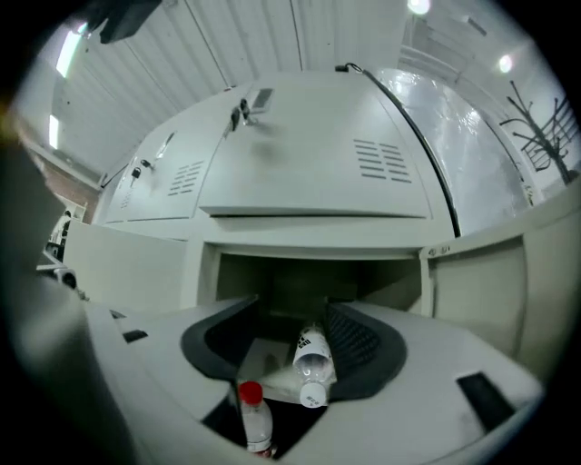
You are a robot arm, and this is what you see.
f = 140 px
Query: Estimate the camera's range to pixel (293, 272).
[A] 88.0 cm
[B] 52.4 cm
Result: B
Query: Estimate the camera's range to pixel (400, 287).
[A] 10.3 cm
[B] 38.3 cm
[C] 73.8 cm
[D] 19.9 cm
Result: D
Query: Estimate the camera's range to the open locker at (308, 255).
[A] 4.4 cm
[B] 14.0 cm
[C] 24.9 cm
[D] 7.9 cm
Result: B
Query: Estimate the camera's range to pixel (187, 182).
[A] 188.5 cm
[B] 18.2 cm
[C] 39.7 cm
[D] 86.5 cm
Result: B
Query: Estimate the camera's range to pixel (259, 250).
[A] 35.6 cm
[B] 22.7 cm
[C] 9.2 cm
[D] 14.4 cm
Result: D
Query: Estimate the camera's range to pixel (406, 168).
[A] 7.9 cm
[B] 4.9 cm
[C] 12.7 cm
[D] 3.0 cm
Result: C
